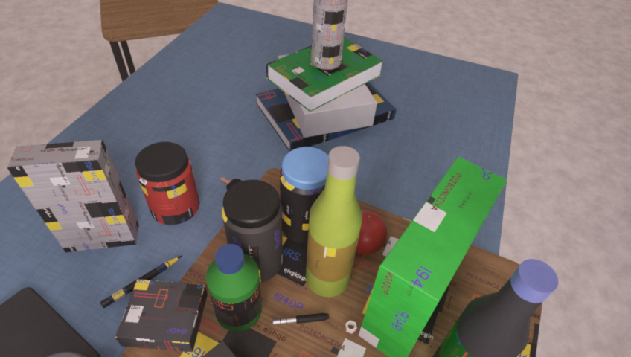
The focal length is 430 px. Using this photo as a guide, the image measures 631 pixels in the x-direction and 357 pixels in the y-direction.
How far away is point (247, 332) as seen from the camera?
52.9 centimetres

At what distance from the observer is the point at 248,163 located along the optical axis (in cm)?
72.7

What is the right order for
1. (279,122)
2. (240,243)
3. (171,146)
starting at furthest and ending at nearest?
(279,122), (171,146), (240,243)

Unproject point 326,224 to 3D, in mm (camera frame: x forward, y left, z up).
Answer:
(461, -12, -50)

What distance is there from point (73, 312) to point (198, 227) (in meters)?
0.19

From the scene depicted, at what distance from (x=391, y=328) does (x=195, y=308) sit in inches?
9.20

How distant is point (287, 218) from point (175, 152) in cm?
17.7

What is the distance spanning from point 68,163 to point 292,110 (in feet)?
1.31

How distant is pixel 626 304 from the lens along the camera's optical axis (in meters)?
1.41

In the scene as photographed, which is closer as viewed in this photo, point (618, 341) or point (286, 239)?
point (286, 239)

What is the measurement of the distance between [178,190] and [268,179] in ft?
0.53

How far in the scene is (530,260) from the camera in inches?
13.66

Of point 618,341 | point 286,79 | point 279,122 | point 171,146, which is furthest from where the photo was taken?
point 618,341

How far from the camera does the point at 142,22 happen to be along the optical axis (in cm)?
156.7

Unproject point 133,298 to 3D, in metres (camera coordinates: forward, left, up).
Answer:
(0.523, 0.221, -0.146)

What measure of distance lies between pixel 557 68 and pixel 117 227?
248.7cm

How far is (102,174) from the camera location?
1.641ft

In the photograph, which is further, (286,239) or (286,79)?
(286,79)

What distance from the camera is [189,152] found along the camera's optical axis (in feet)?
2.42

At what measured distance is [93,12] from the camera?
251.5cm

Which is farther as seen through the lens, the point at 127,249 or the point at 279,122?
the point at 279,122

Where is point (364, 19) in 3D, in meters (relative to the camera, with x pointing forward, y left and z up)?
(2.620, -0.302, 0.969)

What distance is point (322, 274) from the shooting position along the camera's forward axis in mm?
528
